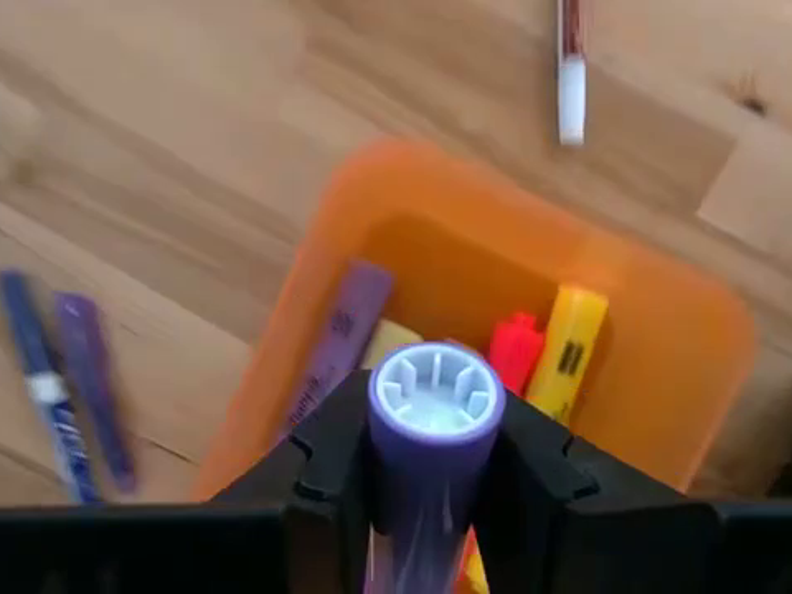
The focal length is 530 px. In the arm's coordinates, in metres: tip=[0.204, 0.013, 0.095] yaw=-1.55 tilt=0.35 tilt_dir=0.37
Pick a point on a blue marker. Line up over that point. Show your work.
Blue marker: at (48, 393)
Going straight down, the gripper lands at: (420, 387)
Error right in the image ≈ -0.156 m
Error up in the image ≈ -0.026 m
Image right, in the arm's axes = (cos(yaw), sin(yaw)) = (cos(-1.55), sin(-1.55)) = (0.021, -1.000)
Image up, in the arm's axes = (-sin(yaw), cos(yaw)) = (1.000, 0.021)
Move = error right · image right + error up · image up = -0.156 · (0.021, -1.000) + (-0.026) · (1.000, 0.021) = (-0.029, 0.155) m
Goal = tip + move = (0.204, 0.013) + (-0.029, 0.155) = (0.175, 0.168) m
Distance to move = √((-0.029)² + 0.155²) = 0.158 m
Lined up before the move (within 0.02 m)? 0.158 ≥ 0.02, so no
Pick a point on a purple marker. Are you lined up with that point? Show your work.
Purple marker: at (84, 348)
Going straight down, the gripper lands at: (420, 387)
Error right in the image ≈ -0.144 m
Error up in the image ≈ -0.007 m, ignoring height (the point only appears above the landing spot because of the viewpoint)
Image right, in the arm's axes = (cos(yaw), sin(yaw)) = (cos(-1.55), sin(-1.55)) = (0.021, -1.000)
Image up, in the arm's axes = (-sin(yaw), cos(yaw)) = (1.000, 0.021)
Move = error right · image right + error up · image up = -0.144 · (0.021, -1.000) + (-0.007) · (1.000, 0.021) = (-0.010, 0.144) m
Goal = tip + move = (0.204, 0.013) + (-0.010, 0.144) = (0.194, 0.157) m
Distance to move = √((-0.010)² + 0.144²) = 0.144 m
Lined up (within 0.02 m)? 0.144 ≥ 0.02, so no
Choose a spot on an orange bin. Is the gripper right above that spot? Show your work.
Orange bin: at (480, 248)
Going straight down, the gripper lands at: (420, 387)
Error right in the image ≈ 0.021 m
Error up in the image ≈ 0.036 m
Image right, in the arm's axes = (cos(yaw), sin(yaw)) = (cos(-1.55), sin(-1.55)) = (0.021, -1.000)
Image up, in the arm's axes = (-sin(yaw), cos(yaw)) = (1.000, 0.021)
Move = error right · image right + error up · image up = 0.021 · (0.021, -1.000) + 0.036 · (1.000, 0.021) = (0.036, -0.020) m
Goal = tip + move = (0.204, 0.013) + (0.036, -0.020) = (0.240, -0.007) m
Distance to move = √(0.036² + (-0.020)²) = 0.041 m
Lined up (within 0.02 m)? 0.041 ≥ 0.02, so no
